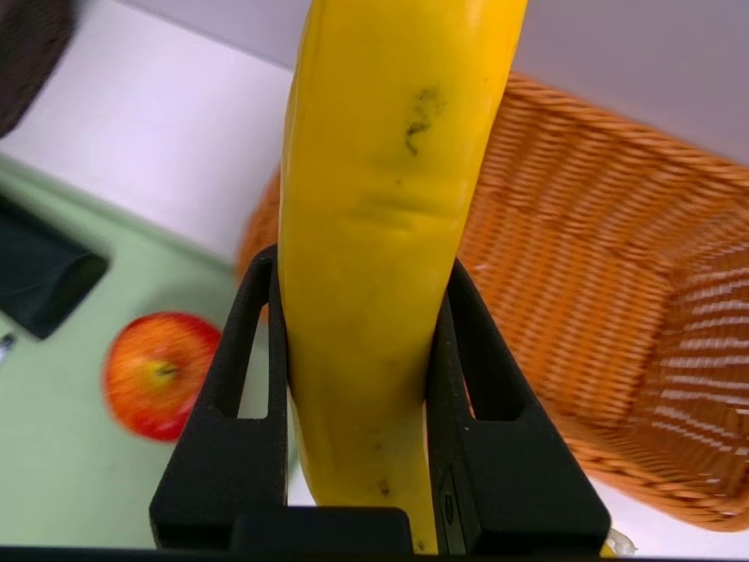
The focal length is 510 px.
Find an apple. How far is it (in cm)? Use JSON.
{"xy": [161, 355], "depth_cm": 27.8}
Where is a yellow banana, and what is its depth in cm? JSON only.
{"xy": [406, 54], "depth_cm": 6.9}
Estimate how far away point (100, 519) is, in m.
0.317
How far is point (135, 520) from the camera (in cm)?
31.7
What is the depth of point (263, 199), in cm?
28.6
